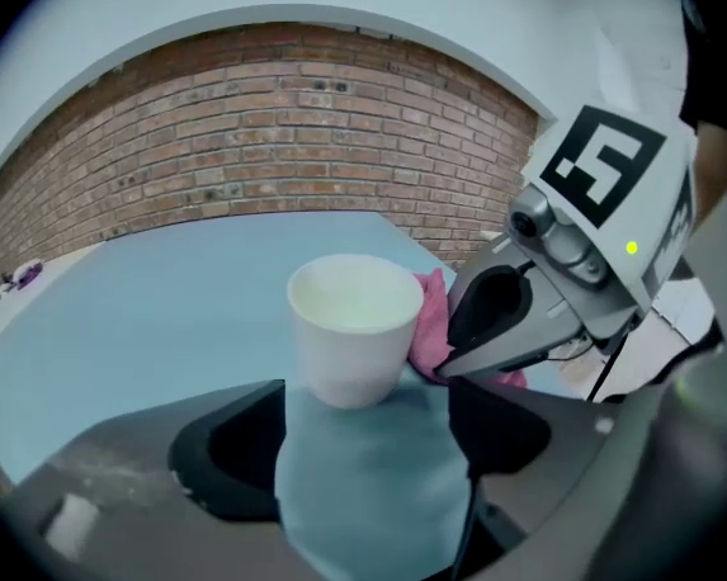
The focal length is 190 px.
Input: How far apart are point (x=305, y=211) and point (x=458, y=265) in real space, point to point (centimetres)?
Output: Approximately 82.8 centimetres
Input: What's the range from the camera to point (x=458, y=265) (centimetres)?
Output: Approximately 98.7 centimetres
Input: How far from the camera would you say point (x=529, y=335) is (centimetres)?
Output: Approximately 8.6 centimetres
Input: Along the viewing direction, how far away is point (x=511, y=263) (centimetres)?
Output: Approximately 10.9 centimetres
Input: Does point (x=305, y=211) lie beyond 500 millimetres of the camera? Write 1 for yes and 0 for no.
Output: 1
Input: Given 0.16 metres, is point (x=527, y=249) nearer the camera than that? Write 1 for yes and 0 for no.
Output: 1
